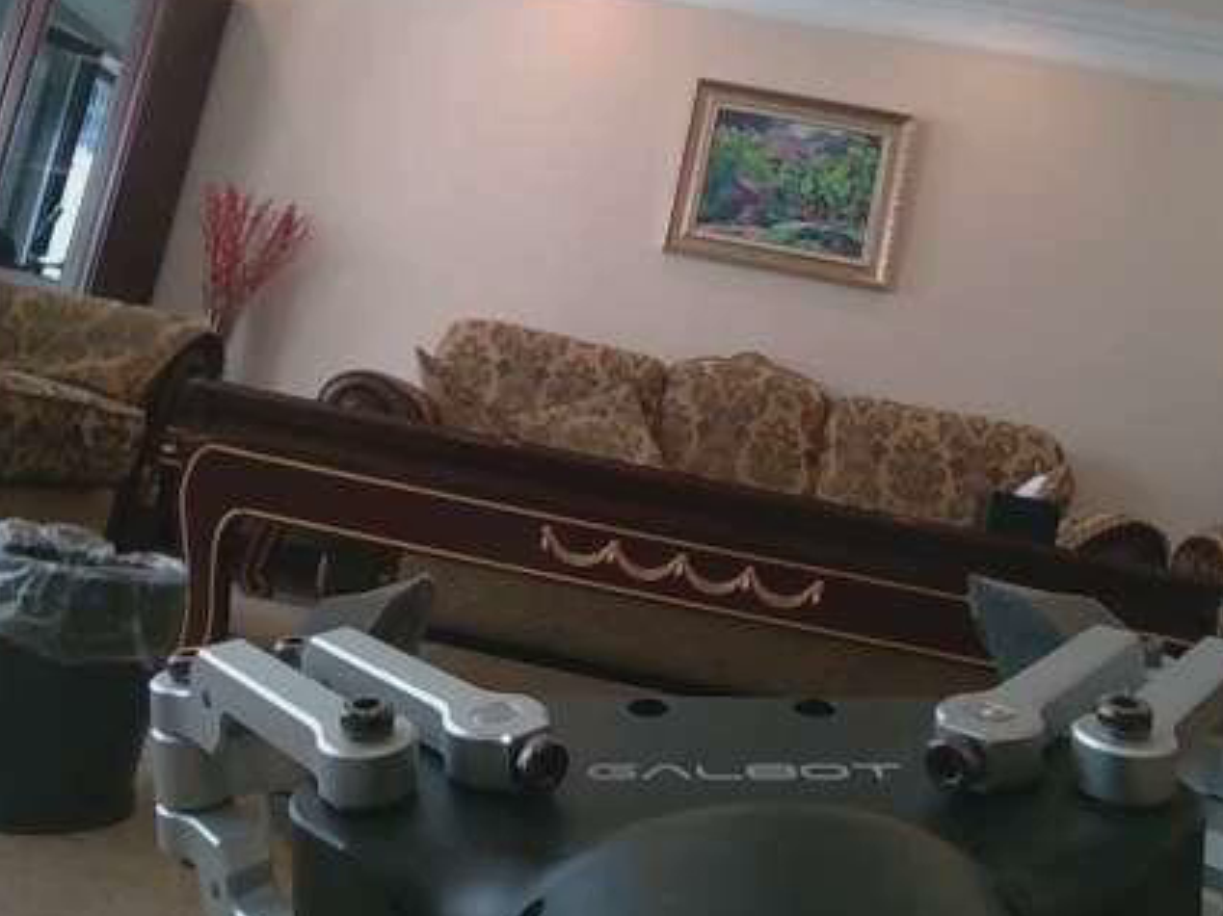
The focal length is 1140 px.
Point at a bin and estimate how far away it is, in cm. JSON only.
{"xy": [41, 663], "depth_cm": 114.8}
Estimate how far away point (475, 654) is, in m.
2.927
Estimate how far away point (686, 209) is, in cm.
407.2
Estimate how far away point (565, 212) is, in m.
4.105
